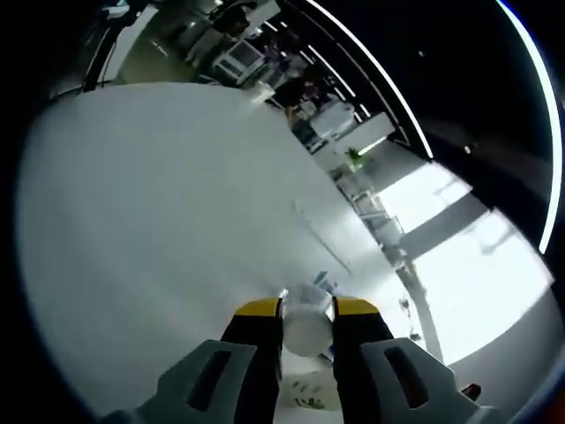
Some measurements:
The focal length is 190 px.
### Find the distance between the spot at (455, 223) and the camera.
The spot at (455, 223) has a depth from the camera of 233.4 cm.

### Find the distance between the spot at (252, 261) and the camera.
The spot at (252, 261) has a depth from the camera of 25.9 cm.

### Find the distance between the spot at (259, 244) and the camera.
The spot at (259, 244) has a depth from the camera of 29.0 cm.

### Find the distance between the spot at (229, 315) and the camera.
The spot at (229, 315) has a depth from the camera of 18.0 cm.

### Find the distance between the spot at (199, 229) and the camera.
The spot at (199, 229) has a depth from the camera of 21.1 cm.

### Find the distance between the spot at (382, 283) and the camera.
The spot at (382, 283) has a depth from the camera of 81.8 cm.

